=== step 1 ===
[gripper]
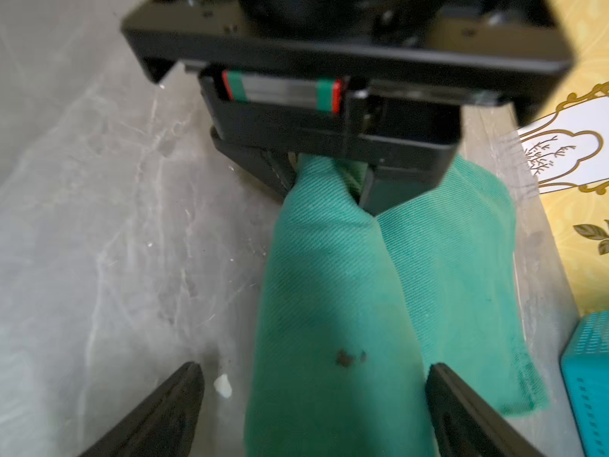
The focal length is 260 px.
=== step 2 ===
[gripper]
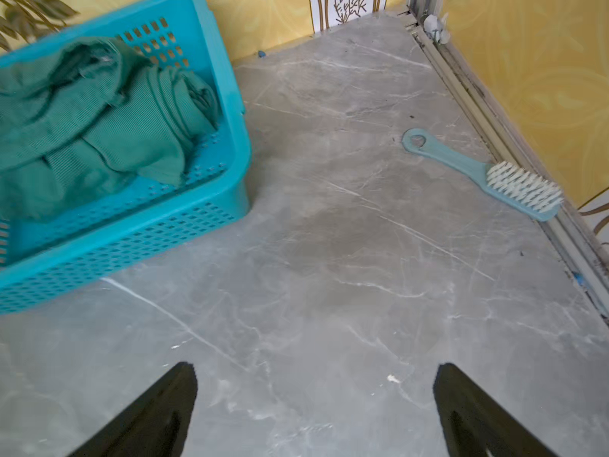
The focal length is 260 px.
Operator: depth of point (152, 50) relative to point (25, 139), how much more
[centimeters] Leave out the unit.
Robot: 6.2
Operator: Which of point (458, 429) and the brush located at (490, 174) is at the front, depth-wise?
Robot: point (458, 429)
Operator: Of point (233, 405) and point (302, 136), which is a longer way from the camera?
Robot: point (302, 136)
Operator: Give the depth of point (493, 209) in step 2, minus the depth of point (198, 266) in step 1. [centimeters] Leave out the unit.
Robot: 13.8
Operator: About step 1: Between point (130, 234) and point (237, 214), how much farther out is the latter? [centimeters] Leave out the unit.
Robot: 2.8
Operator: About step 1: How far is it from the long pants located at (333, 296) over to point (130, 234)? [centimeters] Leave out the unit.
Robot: 8.9
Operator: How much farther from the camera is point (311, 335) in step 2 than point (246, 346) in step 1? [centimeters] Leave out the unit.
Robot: 11.3
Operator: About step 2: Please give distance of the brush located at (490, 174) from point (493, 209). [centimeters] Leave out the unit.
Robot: 3.5
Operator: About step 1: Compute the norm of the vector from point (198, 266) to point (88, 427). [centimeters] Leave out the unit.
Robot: 6.4
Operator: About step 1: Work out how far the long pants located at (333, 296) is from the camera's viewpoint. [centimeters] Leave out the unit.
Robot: 9.4
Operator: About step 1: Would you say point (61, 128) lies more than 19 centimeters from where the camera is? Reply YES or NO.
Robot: NO
